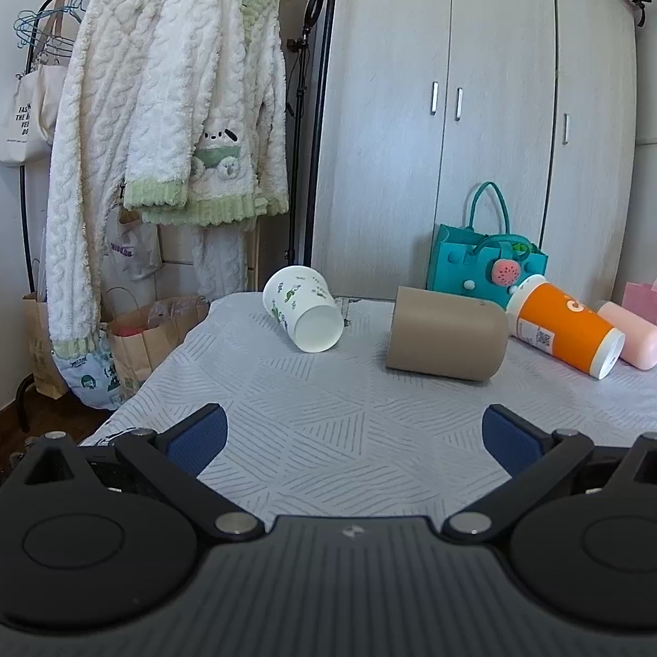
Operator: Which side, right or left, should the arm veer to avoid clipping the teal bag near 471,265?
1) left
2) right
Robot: 1
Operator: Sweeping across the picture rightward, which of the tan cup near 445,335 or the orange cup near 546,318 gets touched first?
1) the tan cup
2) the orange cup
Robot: 1
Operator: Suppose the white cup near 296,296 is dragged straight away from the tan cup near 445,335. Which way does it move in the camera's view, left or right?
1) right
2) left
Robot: 2
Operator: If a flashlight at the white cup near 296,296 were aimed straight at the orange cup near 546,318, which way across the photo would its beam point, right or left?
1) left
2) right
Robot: 2
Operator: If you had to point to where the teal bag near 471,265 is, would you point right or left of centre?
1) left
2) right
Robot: 2
